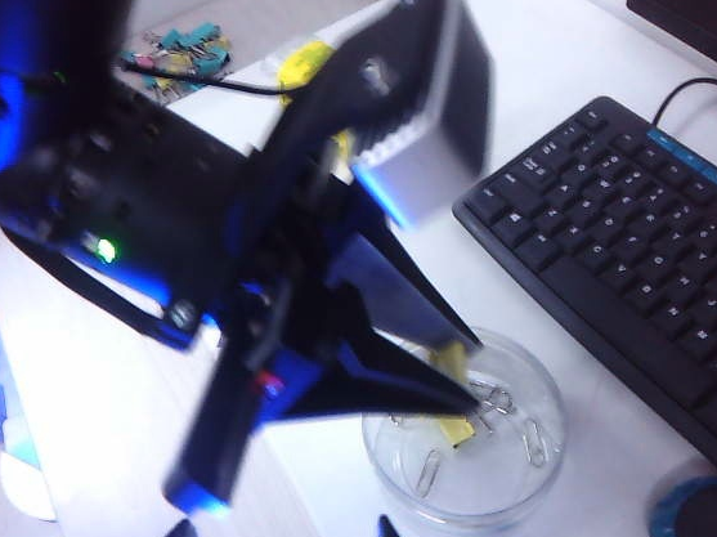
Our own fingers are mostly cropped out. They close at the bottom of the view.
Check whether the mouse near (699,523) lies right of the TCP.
Yes.
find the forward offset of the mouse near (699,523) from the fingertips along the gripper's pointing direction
11.8 centimetres.
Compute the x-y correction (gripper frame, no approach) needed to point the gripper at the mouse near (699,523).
Right: 17.1 centimetres and down: 15.0 centimetres.
